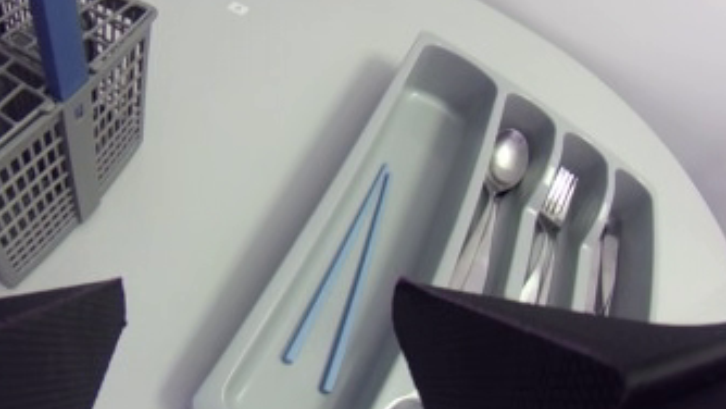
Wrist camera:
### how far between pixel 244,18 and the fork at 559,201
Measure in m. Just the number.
0.339

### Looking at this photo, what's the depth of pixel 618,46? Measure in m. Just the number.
0.623

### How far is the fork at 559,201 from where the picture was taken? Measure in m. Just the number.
0.431

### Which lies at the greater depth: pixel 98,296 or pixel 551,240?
pixel 551,240

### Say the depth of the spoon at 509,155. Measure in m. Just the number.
0.422

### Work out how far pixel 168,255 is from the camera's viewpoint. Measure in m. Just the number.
0.289

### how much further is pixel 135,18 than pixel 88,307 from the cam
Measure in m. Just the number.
0.155

